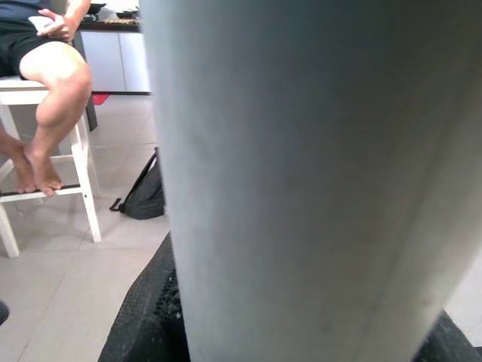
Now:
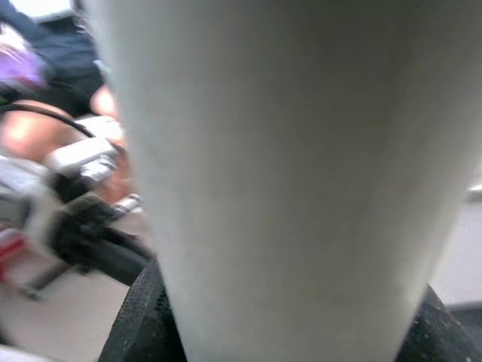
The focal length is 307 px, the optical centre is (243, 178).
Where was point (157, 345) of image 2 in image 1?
on the gripper
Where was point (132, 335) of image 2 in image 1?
on the gripper
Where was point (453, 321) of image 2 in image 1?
on the gripper
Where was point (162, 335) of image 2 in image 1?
on the gripper
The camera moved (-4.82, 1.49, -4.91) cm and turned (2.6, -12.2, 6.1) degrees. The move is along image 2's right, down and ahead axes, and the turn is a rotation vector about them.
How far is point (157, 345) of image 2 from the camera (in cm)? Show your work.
Same point in image 1: it moves with the camera, so can't triangulate
Estimated depth ≈ 6.3 cm
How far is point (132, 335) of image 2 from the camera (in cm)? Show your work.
Same point in image 1: it moves with the camera, so can't triangulate
Estimated depth ≈ 6.2 cm
